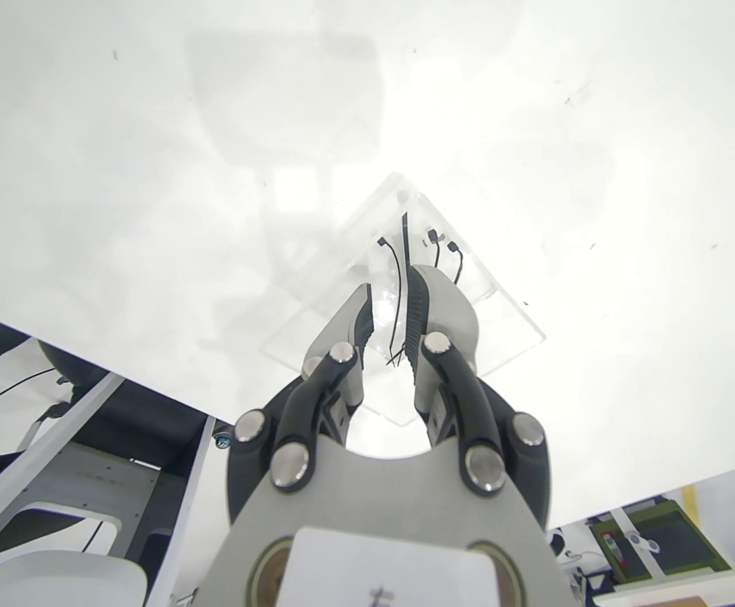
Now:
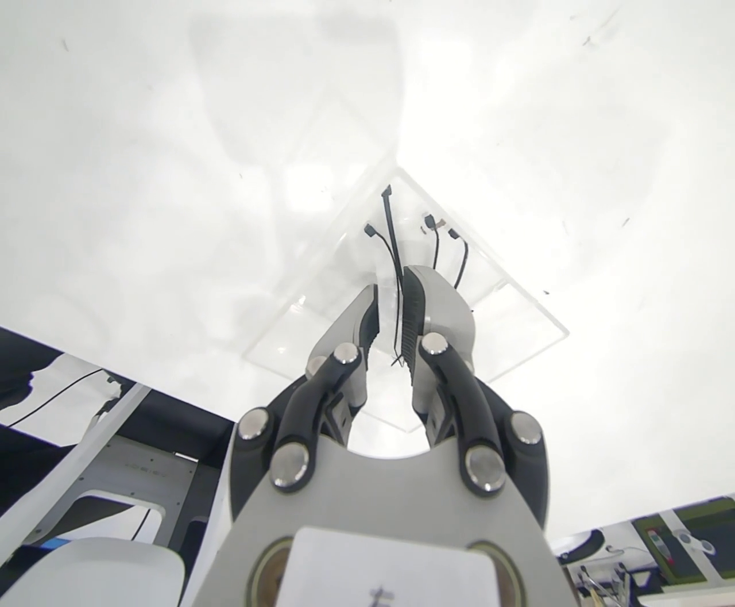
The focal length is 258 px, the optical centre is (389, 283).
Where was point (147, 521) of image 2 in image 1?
[99, 535]
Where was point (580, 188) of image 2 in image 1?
[558, 214]
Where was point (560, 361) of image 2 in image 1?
[535, 364]
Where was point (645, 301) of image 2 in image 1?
[606, 312]
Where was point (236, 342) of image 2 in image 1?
[236, 339]
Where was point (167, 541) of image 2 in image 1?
[123, 555]
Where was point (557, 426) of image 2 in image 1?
hidden
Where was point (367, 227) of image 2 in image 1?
[376, 235]
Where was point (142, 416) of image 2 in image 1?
[101, 420]
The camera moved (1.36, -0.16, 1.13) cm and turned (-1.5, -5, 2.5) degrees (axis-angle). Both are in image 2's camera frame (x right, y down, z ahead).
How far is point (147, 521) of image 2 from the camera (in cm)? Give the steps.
Same point in image 1: (99, 535)
Lens distortion: too large to triangulate
Depth by eye ≈ 48.0 cm
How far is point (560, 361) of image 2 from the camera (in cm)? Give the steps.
Same point in image 1: (535, 364)
Lens distortion: small
Corrected for the turn = (535, 364) rotated by (1.5, 5, -2.5) degrees = (569, 354)
Shift in x = 569 - 560 = 9 px, too small to triangulate
Depth by eye ≈ 17.3 cm
